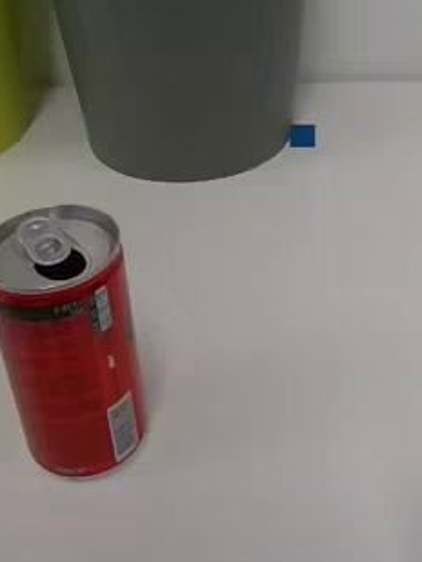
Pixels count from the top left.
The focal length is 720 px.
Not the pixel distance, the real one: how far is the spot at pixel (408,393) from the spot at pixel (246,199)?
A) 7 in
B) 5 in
A

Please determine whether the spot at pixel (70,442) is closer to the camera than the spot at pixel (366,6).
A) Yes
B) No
A

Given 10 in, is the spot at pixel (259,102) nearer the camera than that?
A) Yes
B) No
B

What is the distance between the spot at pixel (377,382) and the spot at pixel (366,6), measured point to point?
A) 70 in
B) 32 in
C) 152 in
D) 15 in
D

